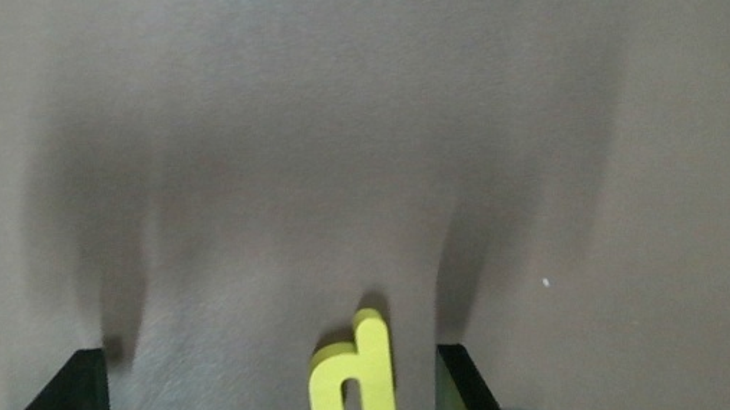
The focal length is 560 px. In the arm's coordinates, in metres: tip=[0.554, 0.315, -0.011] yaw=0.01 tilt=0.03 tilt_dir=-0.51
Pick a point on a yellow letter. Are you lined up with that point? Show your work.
Yellow letter: pixel (362, 361)
Spot straight below the gripper: (273, 354)
Gap right in the image ≈ 0.024 m
Gap up in the image ≈ 0.004 m
Image right, in the arm's axes = (cos(yaw), sin(yaw)) = (cos(0.01), sin(0.01)) = (1.000, 0.010)
Image up, in the arm's axes = (-sin(yaw), cos(yaw)) = (-0.010, 1.000)
Move = gap right × image right + gap up × image up = 0.024 × (1.000, 0.010) + 0.004 × (-0.010, 1.000) = (0.024, 0.004) m
New position = tip + move = (0.554, 0.315) + (0.024, 0.004) = (0.578, 0.319) m
Distance to move = √(0.024² + 0.004²) = 0.024 m
Lined up (within 0.02 m)? 0.024 ≥ 0.02, so no
